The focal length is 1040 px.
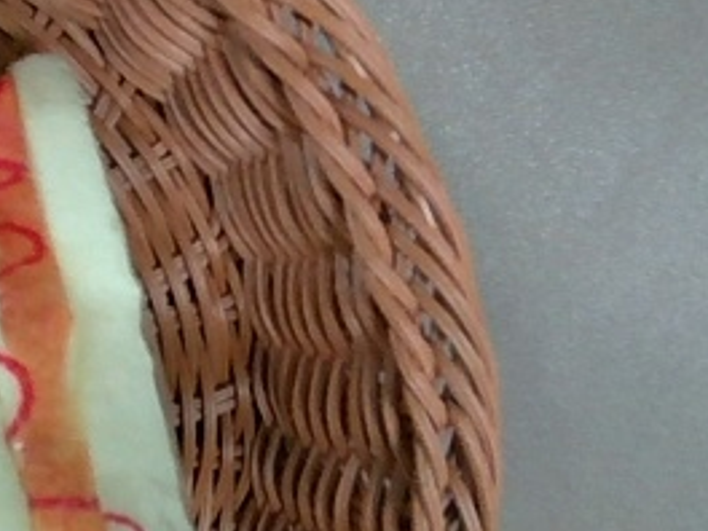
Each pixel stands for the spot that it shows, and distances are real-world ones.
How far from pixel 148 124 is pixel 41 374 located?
6.6 cm

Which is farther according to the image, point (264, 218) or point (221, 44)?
point (264, 218)

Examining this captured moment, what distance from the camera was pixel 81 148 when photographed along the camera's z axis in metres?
0.163

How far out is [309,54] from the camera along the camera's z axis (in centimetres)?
16.1

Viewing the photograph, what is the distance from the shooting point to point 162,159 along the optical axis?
0.652ft

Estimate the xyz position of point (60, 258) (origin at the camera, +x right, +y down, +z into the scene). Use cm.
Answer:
(-4.5, -0.1, 15.3)

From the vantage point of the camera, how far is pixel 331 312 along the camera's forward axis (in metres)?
0.187

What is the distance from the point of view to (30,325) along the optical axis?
0.148 meters

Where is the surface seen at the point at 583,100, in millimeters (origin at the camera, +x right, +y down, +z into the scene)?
(47, -35, 227)

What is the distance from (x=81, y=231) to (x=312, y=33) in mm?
47

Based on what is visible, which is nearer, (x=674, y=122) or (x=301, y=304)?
(x=301, y=304)

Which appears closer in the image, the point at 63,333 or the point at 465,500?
the point at 63,333

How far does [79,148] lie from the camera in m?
0.163

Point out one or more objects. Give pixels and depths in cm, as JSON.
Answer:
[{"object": "sandwich", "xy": [12, 403], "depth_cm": 14.3}]

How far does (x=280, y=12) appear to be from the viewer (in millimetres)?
160

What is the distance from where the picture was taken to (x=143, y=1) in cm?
17.0

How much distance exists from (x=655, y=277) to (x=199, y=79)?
0.115m

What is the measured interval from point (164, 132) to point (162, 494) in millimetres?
75
